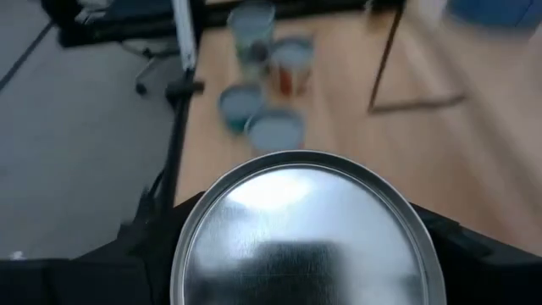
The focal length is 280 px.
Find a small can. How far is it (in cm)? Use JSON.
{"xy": [292, 49], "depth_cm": 37.1}
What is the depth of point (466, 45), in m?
0.420
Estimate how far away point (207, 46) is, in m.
0.488
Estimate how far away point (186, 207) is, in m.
0.088
